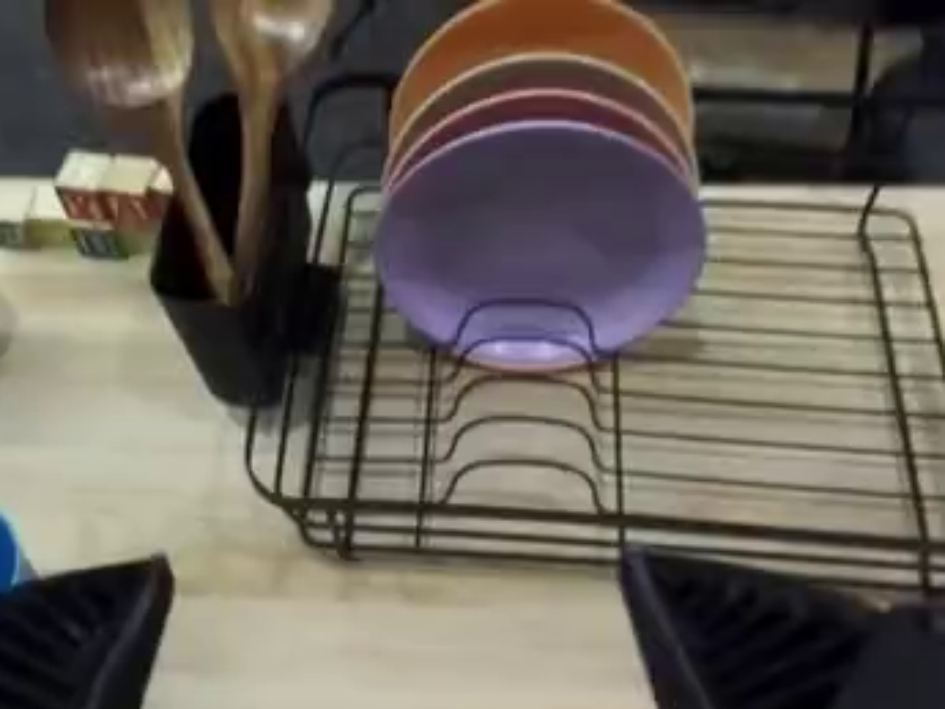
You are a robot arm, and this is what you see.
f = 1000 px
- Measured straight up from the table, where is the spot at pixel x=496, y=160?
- 0.147 meters
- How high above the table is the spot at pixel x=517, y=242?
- 0.086 meters
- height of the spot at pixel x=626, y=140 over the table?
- 0.168 meters
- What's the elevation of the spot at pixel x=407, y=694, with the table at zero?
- 0.000 meters
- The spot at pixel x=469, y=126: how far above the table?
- 0.158 meters
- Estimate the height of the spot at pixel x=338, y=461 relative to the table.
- 0.000 meters
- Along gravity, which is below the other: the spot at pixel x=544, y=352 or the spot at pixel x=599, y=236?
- The spot at pixel x=544, y=352
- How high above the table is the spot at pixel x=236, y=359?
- 0.084 meters
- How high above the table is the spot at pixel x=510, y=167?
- 0.141 meters
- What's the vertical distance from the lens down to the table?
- 0.506 meters
